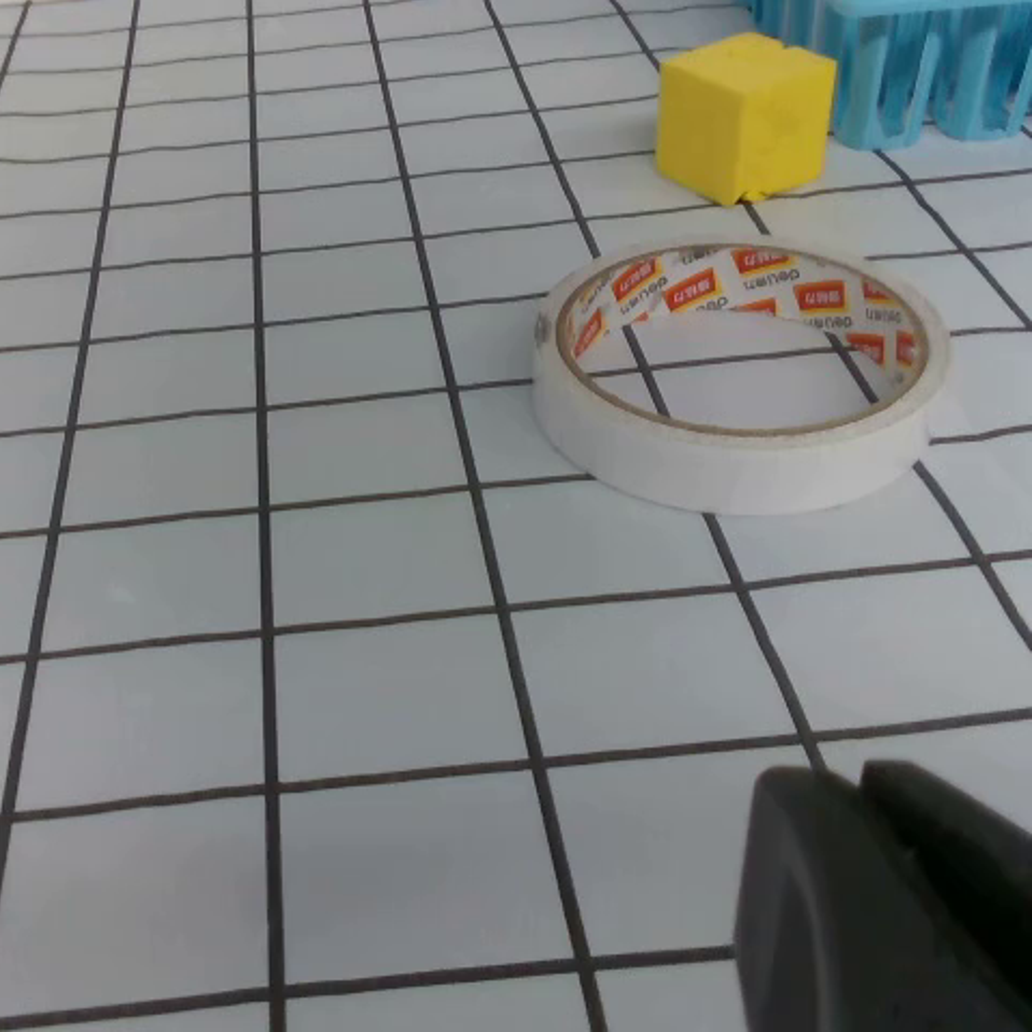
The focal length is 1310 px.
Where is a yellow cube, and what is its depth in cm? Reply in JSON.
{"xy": [746, 117], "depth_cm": 41.7}
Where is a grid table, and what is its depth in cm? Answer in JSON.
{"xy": [194, 643], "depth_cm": 29.3}
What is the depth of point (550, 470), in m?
0.33
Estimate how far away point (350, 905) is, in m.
0.24
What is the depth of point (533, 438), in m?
0.34
